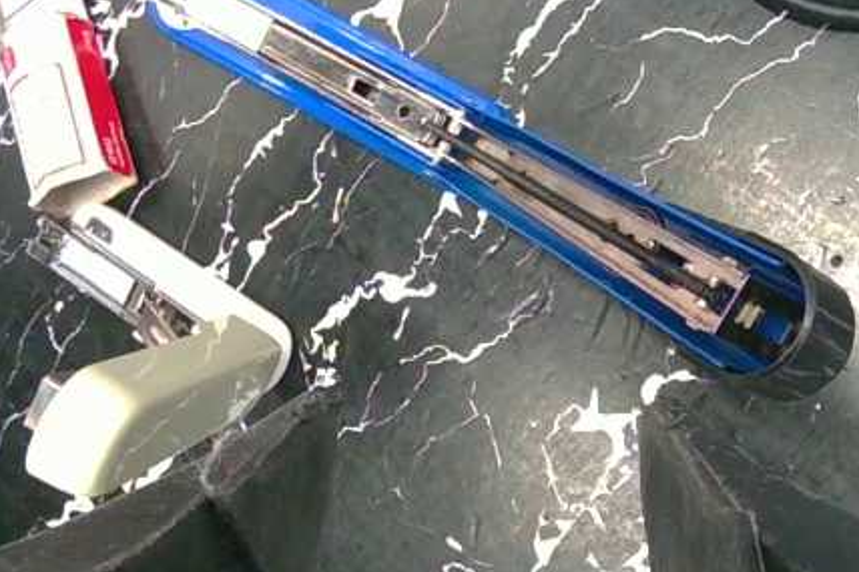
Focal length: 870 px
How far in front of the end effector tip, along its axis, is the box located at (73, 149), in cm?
Something like 16.3cm.
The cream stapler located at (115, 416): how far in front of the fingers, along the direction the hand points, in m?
Roughly 0.025m ahead of the tips.
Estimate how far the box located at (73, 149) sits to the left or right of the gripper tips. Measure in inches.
That's 6.0in left.
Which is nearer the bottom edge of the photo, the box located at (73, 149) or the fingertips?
The fingertips are nearer the bottom of the photo than the box located at (73, 149).
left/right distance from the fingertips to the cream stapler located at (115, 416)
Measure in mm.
84mm left, approximately.
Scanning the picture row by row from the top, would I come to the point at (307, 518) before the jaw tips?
No.
